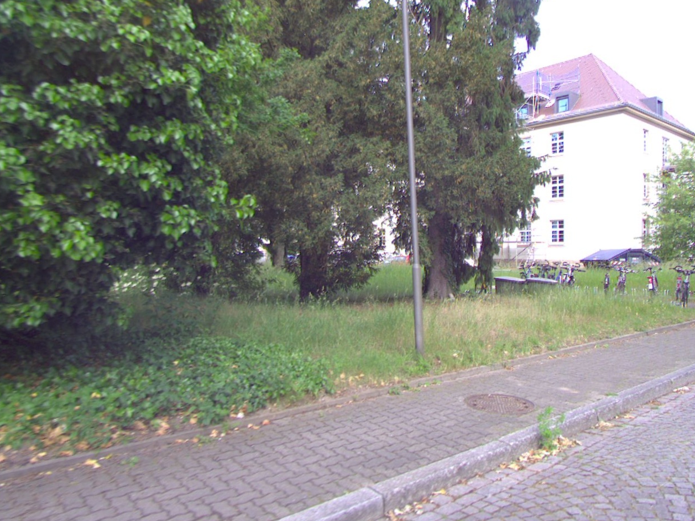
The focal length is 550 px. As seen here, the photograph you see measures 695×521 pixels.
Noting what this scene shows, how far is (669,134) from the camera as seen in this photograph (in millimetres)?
45074

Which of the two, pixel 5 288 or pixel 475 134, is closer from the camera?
pixel 5 288

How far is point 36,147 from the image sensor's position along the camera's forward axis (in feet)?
12.4

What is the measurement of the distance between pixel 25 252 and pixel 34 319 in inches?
22.1

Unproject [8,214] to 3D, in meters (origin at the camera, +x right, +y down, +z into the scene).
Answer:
(-2.31, -0.31, 3.79)

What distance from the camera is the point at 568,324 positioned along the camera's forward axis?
31.9 feet

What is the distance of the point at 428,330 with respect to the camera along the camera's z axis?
763 centimetres

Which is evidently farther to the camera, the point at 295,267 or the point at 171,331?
the point at 295,267

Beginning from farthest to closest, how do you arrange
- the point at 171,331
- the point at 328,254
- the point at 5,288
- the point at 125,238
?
the point at 328,254 → the point at 171,331 → the point at 125,238 → the point at 5,288

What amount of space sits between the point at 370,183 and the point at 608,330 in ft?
16.2

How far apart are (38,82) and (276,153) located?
6.01 meters

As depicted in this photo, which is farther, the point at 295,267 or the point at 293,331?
the point at 295,267

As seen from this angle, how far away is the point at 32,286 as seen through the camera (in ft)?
14.8

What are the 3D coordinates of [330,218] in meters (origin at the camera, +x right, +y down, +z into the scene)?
(-0.32, -0.78, 10.56)

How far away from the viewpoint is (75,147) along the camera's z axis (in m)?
3.84

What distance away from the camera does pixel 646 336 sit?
9.82m

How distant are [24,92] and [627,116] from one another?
144 feet

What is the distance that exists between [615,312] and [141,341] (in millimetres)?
9105

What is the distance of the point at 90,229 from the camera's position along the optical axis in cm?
426

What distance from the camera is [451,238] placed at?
16.6m

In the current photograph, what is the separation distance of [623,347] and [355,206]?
501cm

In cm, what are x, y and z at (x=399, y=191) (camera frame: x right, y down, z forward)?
(106, -134, 1105)

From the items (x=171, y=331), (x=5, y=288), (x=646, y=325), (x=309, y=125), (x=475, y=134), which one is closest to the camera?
(x=5, y=288)
